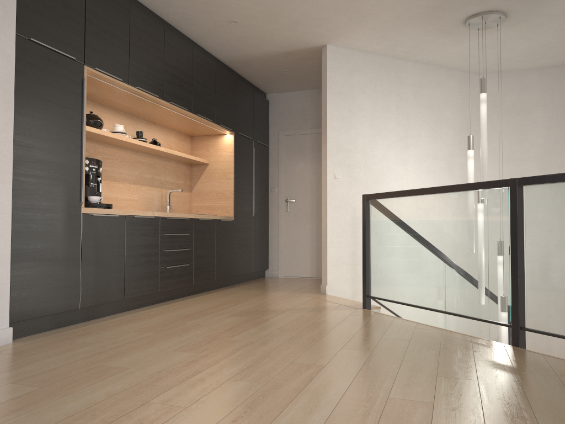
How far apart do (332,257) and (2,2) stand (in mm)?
3660

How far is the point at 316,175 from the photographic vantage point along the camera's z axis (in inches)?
274

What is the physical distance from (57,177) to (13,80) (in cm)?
67

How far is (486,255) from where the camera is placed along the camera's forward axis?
3.13m

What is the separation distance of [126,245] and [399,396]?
2.73 meters

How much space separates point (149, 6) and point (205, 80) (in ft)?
3.61

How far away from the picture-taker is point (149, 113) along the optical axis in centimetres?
501

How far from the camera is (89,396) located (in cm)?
202

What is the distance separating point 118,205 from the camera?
192 inches

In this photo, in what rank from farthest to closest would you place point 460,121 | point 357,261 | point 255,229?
1. point 255,229
2. point 460,121
3. point 357,261

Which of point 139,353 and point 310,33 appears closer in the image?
point 139,353

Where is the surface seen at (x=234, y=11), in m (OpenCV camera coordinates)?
(-0.44, -1.85, 4.51)

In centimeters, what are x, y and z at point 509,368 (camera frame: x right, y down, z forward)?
(113, 78, 244)

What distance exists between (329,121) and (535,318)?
310cm

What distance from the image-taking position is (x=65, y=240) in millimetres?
3406

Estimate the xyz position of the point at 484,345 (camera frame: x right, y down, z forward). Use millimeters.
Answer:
(1206, 798, 2919)

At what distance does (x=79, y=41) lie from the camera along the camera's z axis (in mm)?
3555

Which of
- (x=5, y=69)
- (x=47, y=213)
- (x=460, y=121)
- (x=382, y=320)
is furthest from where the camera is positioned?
(x=460, y=121)

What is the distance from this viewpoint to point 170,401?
196 centimetres

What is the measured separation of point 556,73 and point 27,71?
5.82 metres

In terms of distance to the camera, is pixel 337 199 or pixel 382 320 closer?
pixel 382 320

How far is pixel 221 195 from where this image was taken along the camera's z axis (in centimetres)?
608

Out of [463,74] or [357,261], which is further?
[463,74]
